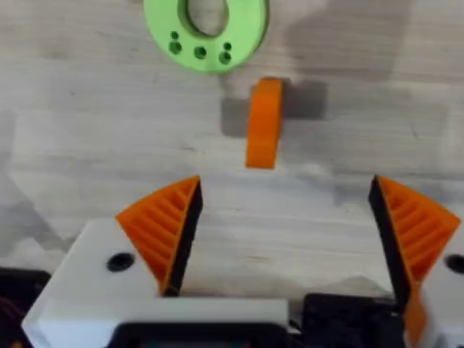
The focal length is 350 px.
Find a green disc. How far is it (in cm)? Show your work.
Location: (206, 53)
Edge pixels: (153, 36), (262, 36)
Size in pixels = 262 - 153 = 109 px
Physical size ~ 8.2 cm
Depth = focal length * physical size / size in pixels = 350 * 8.2 / 109 = 26.3 cm
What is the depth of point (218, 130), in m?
0.319
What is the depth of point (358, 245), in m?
0.369
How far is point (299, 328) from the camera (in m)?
0.425
